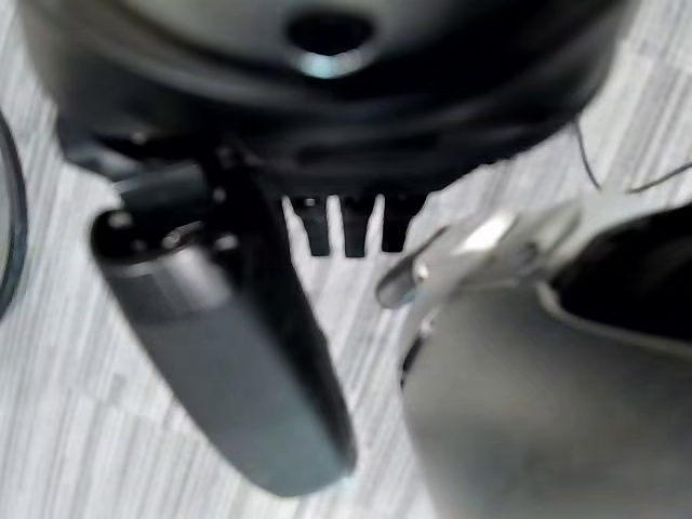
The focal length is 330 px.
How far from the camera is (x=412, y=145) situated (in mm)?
57

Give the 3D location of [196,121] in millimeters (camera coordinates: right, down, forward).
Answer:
(-25, -25, 54)

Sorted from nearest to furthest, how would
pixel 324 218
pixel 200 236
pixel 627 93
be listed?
pixel 200 236
pixel 324 218
pixel 627 93

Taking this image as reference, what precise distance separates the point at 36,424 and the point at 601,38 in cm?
101.8

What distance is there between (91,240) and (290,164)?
0.040 meters

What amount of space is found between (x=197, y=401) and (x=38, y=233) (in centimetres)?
77.2

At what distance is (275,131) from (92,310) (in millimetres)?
761

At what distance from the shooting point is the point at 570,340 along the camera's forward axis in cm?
11.3

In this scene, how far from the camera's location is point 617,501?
8.8 centimetres

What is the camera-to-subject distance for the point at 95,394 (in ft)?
2.171

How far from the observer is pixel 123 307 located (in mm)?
65

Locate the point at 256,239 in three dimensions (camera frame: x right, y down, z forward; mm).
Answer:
(-19, -7, 71)

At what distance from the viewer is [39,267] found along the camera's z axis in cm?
63.6

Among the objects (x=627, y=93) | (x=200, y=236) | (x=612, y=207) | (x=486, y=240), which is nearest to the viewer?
(x=200, y=236)

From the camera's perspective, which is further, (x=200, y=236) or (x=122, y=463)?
(x=122, y=463)

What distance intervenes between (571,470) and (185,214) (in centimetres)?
12.8

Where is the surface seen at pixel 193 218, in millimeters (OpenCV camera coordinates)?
(-30, -10, 64)

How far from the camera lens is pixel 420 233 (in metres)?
0.551

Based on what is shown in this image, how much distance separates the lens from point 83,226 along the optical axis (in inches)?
24.03

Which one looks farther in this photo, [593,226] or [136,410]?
[136,410]

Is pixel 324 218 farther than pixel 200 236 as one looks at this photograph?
Yes

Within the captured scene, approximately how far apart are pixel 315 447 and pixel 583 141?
25.34 inches

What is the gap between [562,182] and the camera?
547mm
